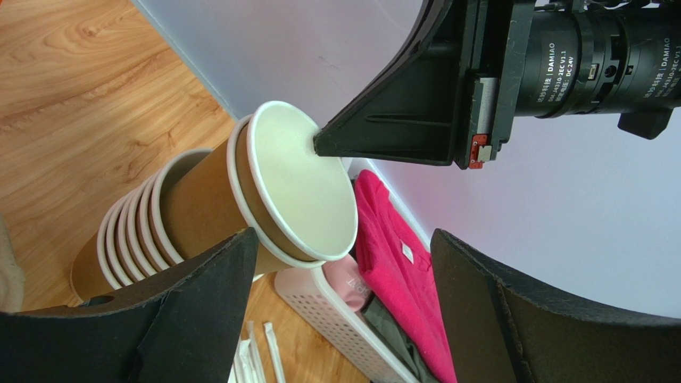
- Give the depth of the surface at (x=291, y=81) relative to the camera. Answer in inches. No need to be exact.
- The camera sees the surface at (x=291, y=81) at a depth of 19 inches.
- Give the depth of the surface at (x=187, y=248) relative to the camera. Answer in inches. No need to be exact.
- The camera sees the surface at (x=187, y=248) at a depth of 7 inches.
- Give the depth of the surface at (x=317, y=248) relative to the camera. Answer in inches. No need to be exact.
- The camera sees the surface at (x=317, y=248) at a depth of 7 inches.
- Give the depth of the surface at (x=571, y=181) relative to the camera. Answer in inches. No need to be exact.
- The camera sees the surface at (x=571, y=181) at a depth of 19 inches.
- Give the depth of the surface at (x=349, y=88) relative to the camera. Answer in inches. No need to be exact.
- The camera sees the surface at (x=349, y=88) at a depth of 19 inches.
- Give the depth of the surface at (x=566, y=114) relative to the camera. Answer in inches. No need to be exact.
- The camera sees the surface at (x=566, y=114) at a depth of 8 inches.
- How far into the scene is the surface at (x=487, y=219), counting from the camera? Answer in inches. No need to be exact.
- The estimated depth of the surface at (x=487, y=219) from the camera is 22 inches.
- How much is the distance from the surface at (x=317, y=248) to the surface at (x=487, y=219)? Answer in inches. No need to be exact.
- The straight-line distance between the surface at (x=317, y=248) and the surface at (x=487, y=219) is 18 inches.
